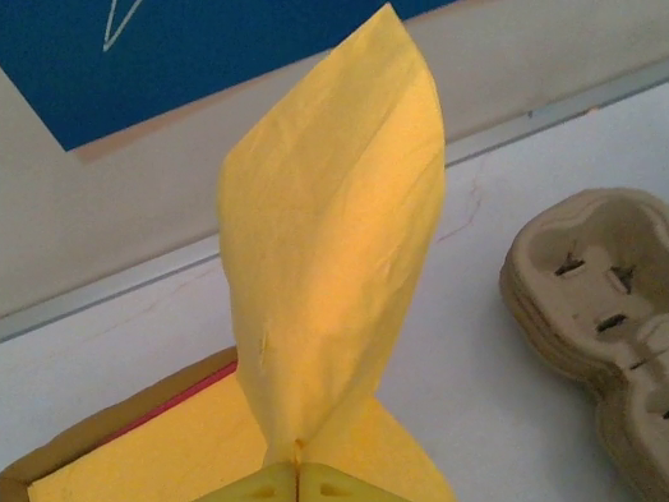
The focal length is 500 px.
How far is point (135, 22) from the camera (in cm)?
30.6
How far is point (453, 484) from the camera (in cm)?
34.2
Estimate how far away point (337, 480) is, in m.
0.083
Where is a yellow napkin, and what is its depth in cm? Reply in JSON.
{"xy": [331, 189], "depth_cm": 9.8}
